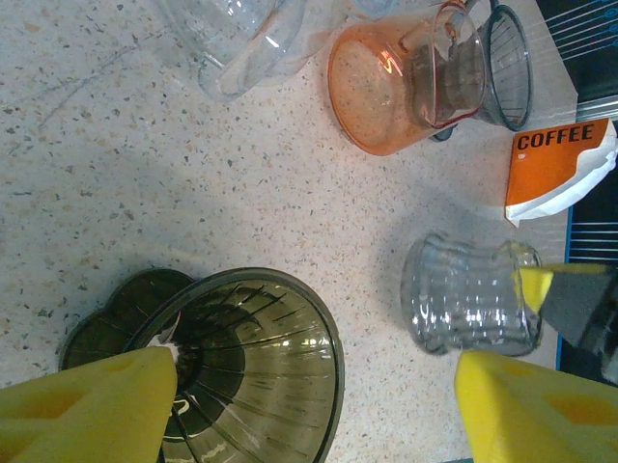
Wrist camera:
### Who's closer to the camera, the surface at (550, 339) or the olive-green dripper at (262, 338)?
The olive-green dripper at (262, 338).

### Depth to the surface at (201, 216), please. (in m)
0.217 m.

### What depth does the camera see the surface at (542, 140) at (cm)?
51.1 cm.

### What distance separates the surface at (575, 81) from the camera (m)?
0.768 m.

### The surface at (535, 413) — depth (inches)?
2.4 in.

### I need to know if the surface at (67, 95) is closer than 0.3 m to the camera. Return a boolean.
True

